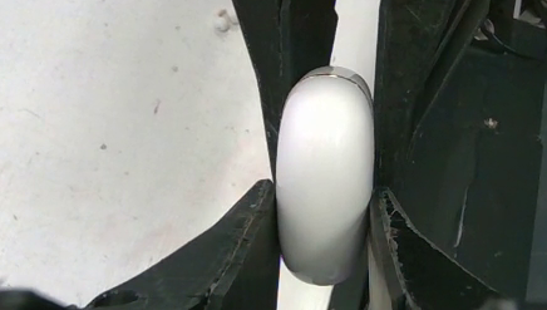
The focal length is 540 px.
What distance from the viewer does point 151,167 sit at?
1.584 feet

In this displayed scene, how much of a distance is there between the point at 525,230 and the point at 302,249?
42.2 cm

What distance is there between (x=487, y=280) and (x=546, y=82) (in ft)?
0.725

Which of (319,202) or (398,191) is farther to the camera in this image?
(398,191)

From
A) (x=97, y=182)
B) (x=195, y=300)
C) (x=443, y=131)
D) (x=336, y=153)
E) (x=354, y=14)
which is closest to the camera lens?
(x=195, y=300)

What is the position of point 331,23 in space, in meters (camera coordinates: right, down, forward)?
(0.019, -0.043, 0.173)

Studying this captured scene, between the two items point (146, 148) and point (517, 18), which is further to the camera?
point (517, 18)

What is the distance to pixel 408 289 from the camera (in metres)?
0.077

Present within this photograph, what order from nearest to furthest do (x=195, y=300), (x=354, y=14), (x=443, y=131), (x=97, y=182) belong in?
(x=195, y=300) → (x=97, y=182) → (x=443, y=131) → (x=354, y=14)

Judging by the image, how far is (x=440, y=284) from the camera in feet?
0.259

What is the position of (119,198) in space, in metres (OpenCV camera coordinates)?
(-0.125, 0.036, 0.473)

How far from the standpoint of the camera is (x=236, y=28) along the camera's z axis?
1.745ft

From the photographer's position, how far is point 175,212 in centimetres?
47.2

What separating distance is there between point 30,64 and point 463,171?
0.404 metres

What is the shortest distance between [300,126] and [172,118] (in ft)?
1.271

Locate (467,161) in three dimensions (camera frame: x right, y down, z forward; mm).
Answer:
(185, 6, 498)

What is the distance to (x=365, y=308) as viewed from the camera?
1.503ft

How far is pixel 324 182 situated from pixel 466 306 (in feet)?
0.183

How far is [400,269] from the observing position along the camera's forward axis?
3.41 inches

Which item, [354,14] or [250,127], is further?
[354,14]

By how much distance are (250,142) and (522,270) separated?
0.272m

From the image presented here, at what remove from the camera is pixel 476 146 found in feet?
1.650

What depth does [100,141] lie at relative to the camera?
1.601 feet
